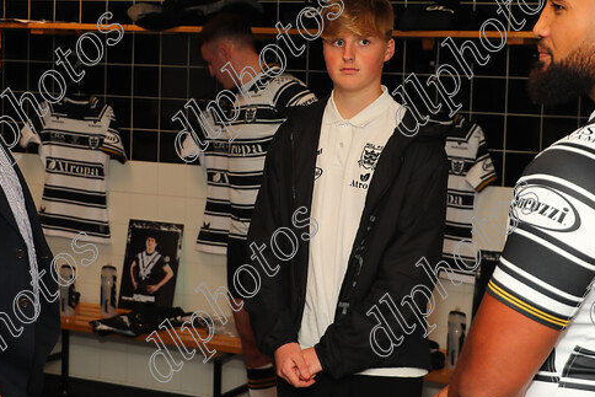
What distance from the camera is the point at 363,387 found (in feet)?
8.43

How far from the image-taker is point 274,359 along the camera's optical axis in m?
2.65

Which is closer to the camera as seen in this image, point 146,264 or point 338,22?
point 338,22

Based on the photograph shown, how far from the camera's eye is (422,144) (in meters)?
2.64

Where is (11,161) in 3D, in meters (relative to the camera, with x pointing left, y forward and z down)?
(0.60, 2.07, -0.08)

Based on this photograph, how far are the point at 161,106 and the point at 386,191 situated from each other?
237 cm

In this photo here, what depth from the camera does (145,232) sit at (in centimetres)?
481

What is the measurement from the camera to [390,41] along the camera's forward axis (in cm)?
276

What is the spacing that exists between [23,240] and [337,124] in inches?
41.2

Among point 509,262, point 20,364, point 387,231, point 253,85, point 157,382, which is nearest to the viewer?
point 509,262

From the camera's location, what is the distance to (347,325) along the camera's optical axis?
2524mm

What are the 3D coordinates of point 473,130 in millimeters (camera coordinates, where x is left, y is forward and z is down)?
(-724, 4198, -279)

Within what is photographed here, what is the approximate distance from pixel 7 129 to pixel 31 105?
0.18 metres

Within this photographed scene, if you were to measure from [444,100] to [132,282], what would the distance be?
1726 mm

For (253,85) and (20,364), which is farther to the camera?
(253,85)

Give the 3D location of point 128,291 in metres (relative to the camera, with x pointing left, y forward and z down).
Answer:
(0.82, 4.83, 0.45)

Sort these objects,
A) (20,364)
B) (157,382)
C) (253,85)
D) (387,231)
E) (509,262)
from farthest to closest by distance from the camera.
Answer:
(157,382) > (253,85) > (387,231) > (20,364) > (509,262)

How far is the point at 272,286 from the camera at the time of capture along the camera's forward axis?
2655 mm

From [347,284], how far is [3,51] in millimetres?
3087

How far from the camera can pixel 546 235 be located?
1.34m

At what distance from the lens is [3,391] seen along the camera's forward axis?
192 centimetres

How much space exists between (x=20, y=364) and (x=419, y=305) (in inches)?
40.5

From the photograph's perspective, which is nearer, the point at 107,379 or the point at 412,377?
the point at 412,377
